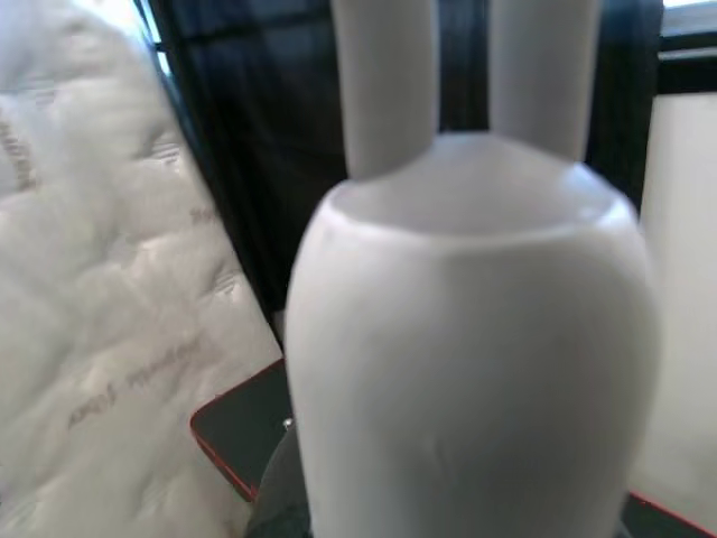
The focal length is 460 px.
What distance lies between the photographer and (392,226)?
0.10 m

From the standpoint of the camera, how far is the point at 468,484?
0.07 m

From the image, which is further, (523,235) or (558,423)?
(523,235)

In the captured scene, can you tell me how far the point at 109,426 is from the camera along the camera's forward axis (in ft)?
2.23

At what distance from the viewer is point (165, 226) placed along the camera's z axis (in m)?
0.75

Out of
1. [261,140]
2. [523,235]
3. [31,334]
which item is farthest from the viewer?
[261,140]

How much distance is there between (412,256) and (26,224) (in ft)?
2.28

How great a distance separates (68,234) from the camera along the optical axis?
2.137 feet

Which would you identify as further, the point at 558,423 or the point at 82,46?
the point at 82,46

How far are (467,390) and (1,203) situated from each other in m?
0.71

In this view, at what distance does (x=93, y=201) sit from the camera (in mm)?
679

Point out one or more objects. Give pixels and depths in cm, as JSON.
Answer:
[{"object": "white handle", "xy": [469, 336], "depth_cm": 6.7}]

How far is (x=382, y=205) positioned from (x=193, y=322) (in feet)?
2.37

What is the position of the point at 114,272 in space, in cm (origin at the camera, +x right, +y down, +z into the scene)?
(-37.3, 1.2, 69.3)

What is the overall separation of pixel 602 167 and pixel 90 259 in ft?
2.26

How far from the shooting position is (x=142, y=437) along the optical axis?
710 mm

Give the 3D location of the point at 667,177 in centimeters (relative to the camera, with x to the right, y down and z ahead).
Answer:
(32.2, -9.2, 47.1)

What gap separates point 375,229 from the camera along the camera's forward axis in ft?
0.32
